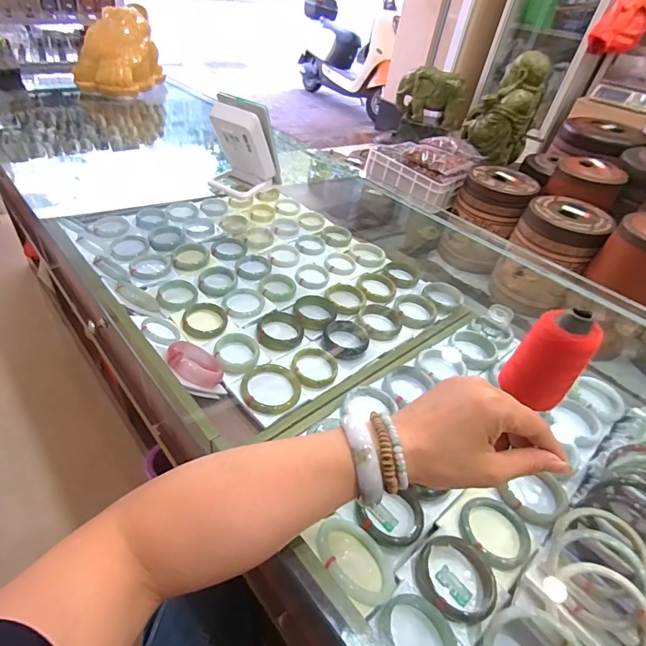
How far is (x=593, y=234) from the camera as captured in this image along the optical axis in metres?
1.51

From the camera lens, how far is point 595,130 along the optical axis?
2.09 metres

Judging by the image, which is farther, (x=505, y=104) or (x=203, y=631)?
(x=505, y=104)

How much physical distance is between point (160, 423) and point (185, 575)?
0.30m

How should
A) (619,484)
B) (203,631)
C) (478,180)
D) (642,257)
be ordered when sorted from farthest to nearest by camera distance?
(478,180) > (642,257) > (203,631) > (619,484)

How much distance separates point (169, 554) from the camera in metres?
0.27

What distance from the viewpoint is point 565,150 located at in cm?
213.1

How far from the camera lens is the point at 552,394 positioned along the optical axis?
43.6cm

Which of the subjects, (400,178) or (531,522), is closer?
(531,522)

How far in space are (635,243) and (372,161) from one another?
1110 millimetres

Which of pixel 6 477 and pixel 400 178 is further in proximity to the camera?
pixel 400 178

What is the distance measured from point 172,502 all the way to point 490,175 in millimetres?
1853

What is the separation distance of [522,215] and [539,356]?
1427 millimetres

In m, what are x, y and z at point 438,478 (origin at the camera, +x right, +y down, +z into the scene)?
(0.080, 0.110, 0.303)

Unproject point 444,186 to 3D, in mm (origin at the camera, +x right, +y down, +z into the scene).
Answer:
(522, -603, 1838)

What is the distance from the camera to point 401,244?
216.8 centimetres

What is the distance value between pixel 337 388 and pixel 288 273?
26.4 cm

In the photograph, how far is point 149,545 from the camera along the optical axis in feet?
0.87

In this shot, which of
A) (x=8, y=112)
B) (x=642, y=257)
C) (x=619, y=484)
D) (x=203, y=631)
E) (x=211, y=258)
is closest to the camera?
(x=619, y=484)

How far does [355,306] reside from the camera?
0.69 m

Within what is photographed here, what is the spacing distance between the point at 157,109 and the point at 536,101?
160.8cm

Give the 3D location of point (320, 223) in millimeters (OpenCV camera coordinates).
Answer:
(-11, -221, 894)

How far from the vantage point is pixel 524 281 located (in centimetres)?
163.7
